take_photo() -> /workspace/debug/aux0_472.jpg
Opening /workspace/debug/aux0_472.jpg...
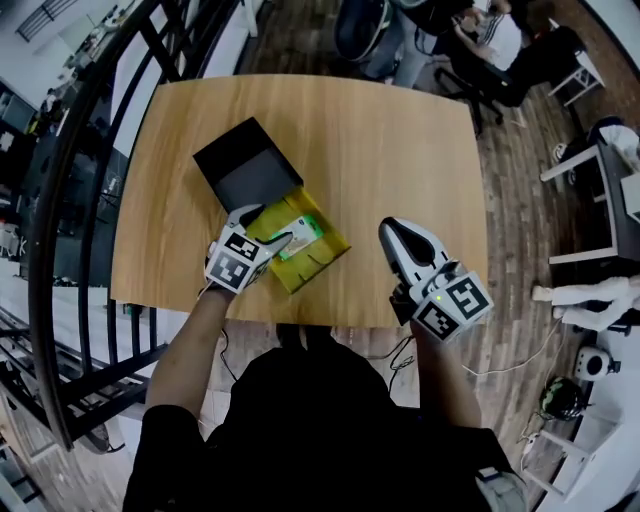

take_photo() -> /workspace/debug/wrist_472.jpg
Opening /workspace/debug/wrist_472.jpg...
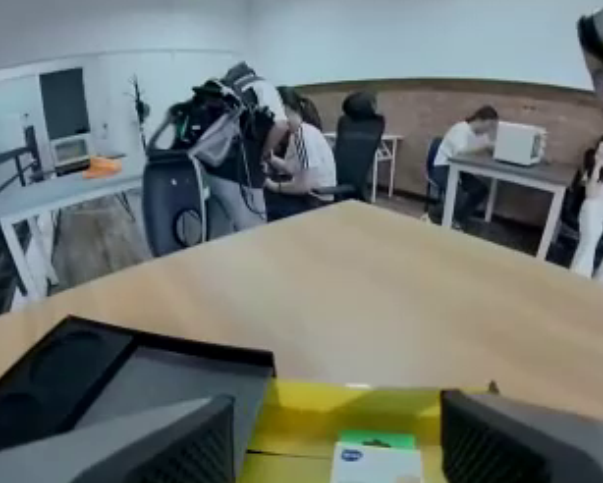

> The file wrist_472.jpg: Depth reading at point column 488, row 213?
2.79 metres
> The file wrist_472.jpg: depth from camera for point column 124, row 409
0.20 metres
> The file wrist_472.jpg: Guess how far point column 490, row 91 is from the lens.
2.45 metres
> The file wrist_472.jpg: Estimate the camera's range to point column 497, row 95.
2.40 metres
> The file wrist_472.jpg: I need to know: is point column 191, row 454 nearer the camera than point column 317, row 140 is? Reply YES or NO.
YES
